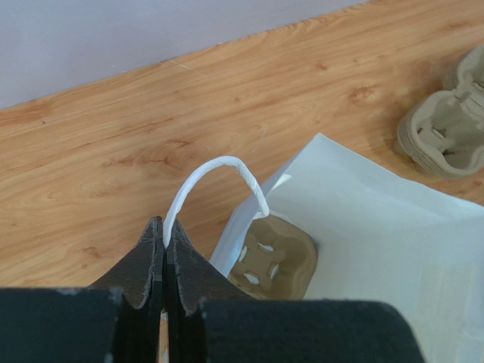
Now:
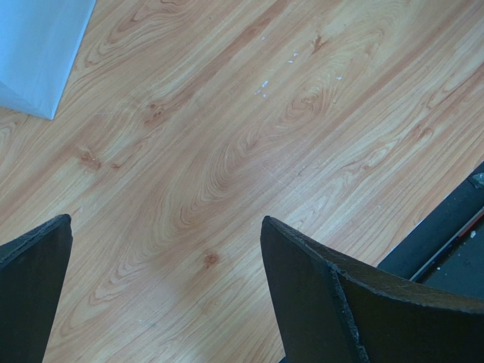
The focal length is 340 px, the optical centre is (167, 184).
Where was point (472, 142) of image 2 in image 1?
out of view
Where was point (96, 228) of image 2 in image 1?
out of view
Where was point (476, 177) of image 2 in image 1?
out of view
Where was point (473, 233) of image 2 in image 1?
out of view
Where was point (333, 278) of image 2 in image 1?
on the gripper
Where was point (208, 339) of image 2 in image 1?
out of view
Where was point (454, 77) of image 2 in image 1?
out of view
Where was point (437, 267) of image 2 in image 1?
out of view
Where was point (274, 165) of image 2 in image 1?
out of view
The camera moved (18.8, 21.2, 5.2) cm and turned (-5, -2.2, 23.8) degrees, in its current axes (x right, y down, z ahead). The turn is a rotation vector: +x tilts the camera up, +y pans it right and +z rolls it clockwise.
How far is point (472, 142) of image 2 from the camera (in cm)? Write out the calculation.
Same point in image 1: out of view, so can't triangulate
Depth by eye ≈ 34.2 cm
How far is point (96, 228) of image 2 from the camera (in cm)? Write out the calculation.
Same point in image 1: out of view, so can't triangulate
Depth by eye ≈ 36.3 cm
